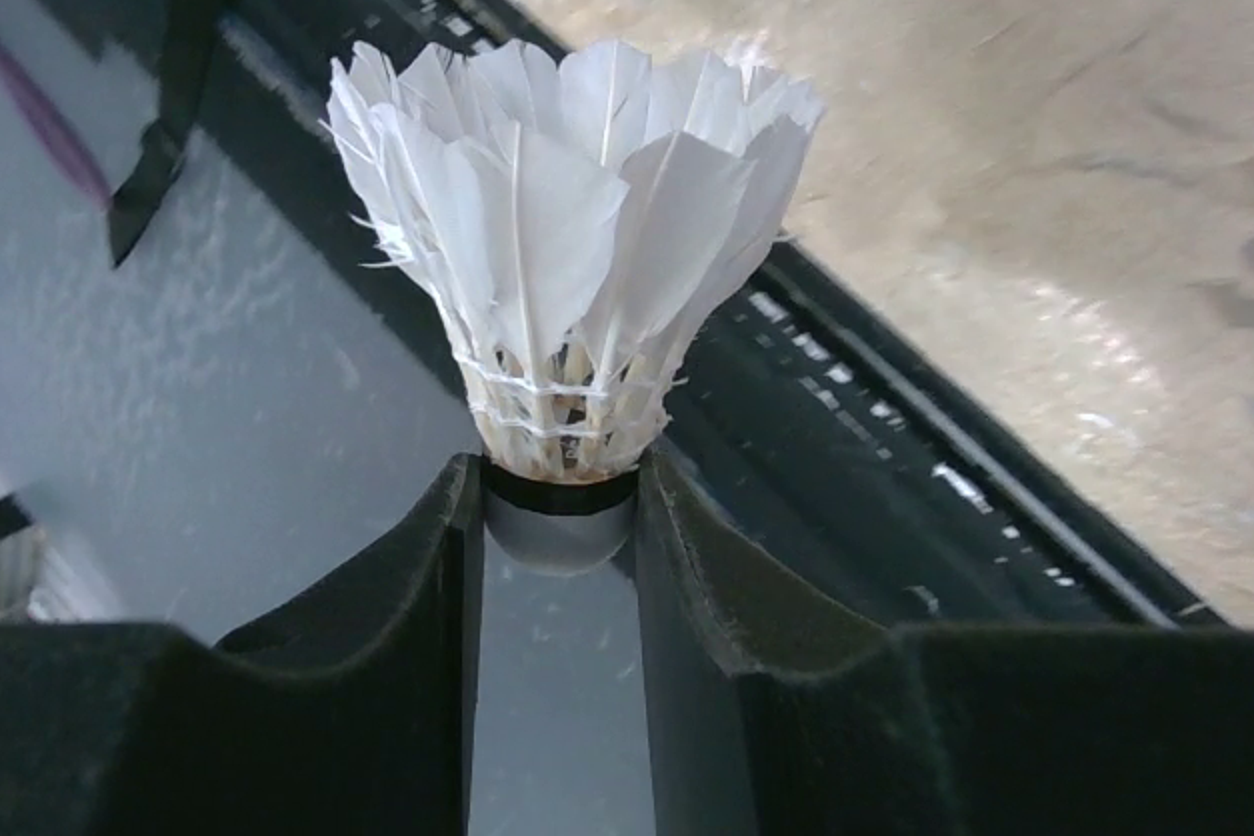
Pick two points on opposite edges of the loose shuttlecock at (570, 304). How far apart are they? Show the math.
Actual span ≈ 6.2 cm
Edge pixels: (567, 483), (575, 55)
Span in the image = sqrt((575 - 567)^2 + (483 - 55)^2) = 428 px
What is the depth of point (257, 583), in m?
0.452
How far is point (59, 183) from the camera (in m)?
0.417
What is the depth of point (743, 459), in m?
0.259
